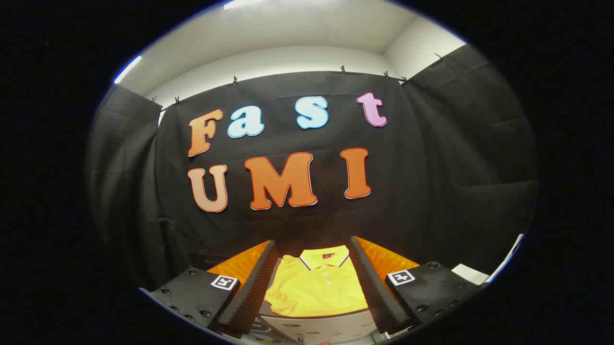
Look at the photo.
Judge whether point (215, 134) lies more than 0.4 m away from the camera. True or false? True.
Judge whether point (310, 144) lies more than 1.5 m away from the camera. True or false? False.
Judge whether the black cloth wall located at (431, 191) lies more than 2 m away from the camera. True or false? False.
Judge whether point (350, 96) lies more than 0.7 m away from the camera. True or false? True.
Judge whether point (413, 166) lies more than 2.2 m away from the camera. True or false? False.
